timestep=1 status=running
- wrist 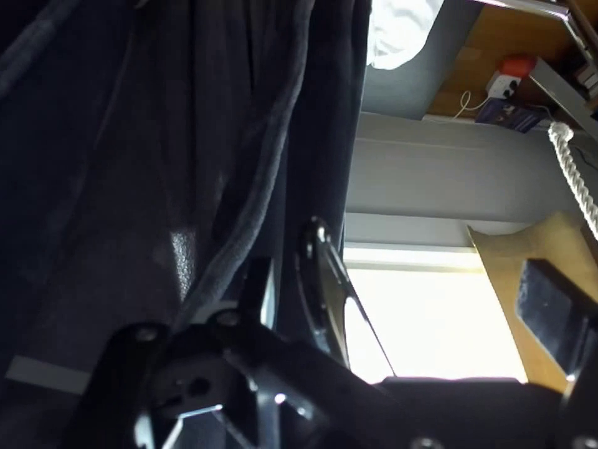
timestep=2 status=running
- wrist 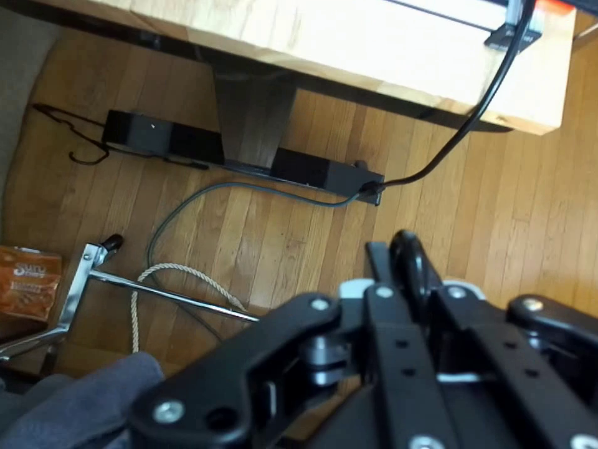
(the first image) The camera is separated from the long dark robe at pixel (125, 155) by 410 millimeters.
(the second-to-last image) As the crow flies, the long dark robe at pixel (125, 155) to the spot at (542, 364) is 1104 millimeters.
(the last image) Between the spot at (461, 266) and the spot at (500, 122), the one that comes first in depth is the spot at (500, 122).
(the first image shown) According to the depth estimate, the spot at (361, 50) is 512 millimeters from the camera.
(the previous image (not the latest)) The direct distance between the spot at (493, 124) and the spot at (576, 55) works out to 376 millimeters.
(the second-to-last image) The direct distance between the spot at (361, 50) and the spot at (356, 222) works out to 898 millimeters.
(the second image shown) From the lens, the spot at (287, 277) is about 1111 millimeters away.
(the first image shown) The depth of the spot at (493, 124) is 1912 millimeters.
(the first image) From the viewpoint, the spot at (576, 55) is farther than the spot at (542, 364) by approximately 609 millimeters.
